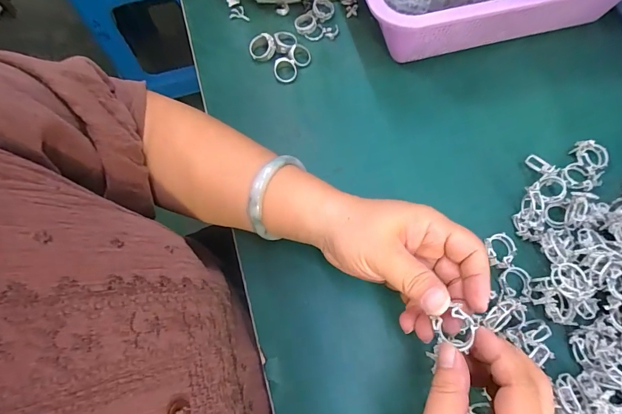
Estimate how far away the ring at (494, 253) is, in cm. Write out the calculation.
Endpoints: (501, 233), (501, 269)
Real span ≈ 3.1 cm
Span in the image = 269 - 233 = 36 px
Focal length ≈ 360 px
Depth = focal length · real span / span in the image = 360 · 3.1 / 36 = 31.0 cm
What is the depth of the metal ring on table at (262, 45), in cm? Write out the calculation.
Endpoints: (262, 32), (262, 61)
Real span ≈ 3.1 cm
Span in the image = 61 - 32 = 29 px
Depth = focal length · real span / span in the image = 360 · 3.1 / 29 = 38.5 cm
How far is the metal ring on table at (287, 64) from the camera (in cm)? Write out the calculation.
Endpoints: (285, 56), (285, 83)
Real span ≈ 2.8 cm
Span in the image = 83 - 56 = 27 px
Depth = focal length · real span / span in the image = 360 · 2.8 / 27 = 37.3 cm
